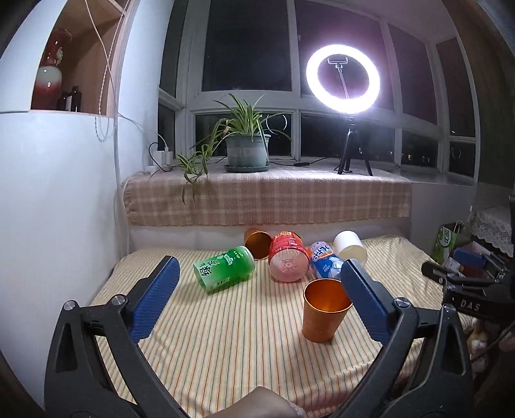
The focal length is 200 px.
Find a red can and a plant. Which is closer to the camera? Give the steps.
Red can: pixel (288, 260), depth ≈ 37.1 cm
Plant: pixel (245, 121), depth ≈ 57.1 cm
Depths: 37.1 < 57.1
Closer to the camera: red can
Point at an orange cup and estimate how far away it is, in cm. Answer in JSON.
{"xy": [328, 304], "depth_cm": 26.0}
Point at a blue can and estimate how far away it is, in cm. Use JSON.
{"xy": [326, 264], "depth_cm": 34.8}
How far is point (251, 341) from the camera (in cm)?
24.1
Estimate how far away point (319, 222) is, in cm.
54.5
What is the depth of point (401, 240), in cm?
50.8
